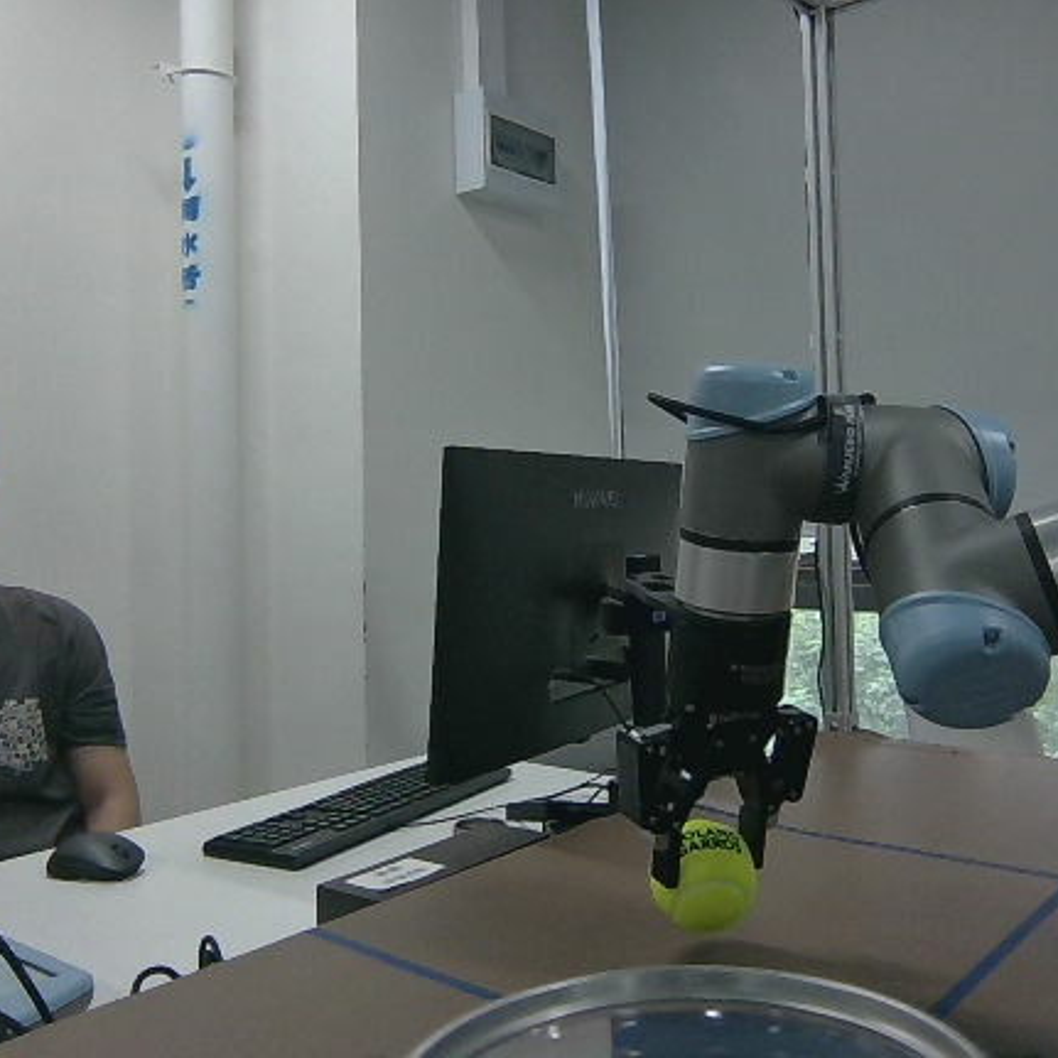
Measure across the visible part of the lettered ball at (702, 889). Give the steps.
Real size: about 6.7 cm
Edge pixels: (680, 926), (738, 834)
Size in the image = sqrt((738 - 680)^2 + (926 - 834)^2) = 109 px
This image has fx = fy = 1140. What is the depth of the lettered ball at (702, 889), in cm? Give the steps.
Distance from the camera = focal length * real size / size in the image = 1140 * 6.7 / 109 = 70.1 cm
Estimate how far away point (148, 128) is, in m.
2.776
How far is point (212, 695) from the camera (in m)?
2.578
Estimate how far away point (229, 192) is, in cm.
260.5
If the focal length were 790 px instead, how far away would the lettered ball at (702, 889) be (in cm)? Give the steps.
Distance from the camera = focal length * real size / size in the image = 790 * 6.7 / 109 = 48.6 cm
